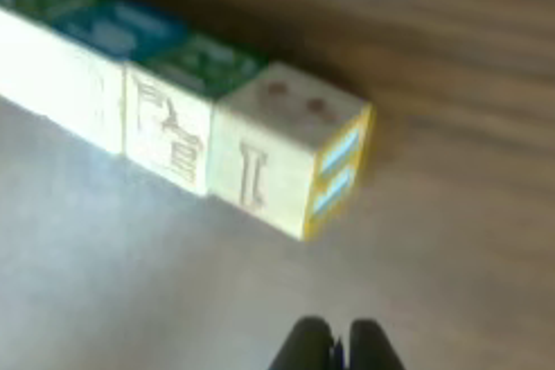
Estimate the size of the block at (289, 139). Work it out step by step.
Real span ≈ 3.9 cm
Edges: (253, 213), (319, 80)
Span in pixels = sqrt((319 - 253)^2 + (213 - 80)^2) = 148 px
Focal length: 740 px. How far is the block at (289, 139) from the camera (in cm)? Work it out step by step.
Depth = focal length * real span / span in pixels = 740 * 3.9 / 148 = 19.5 cm
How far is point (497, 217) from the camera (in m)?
0.19
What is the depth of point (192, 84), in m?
0.19
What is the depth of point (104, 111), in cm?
20.1
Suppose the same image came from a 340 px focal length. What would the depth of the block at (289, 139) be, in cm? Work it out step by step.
Depth = focal length * real span / span in pixels = 340 * 3.9 / 148 = 9.0 cm
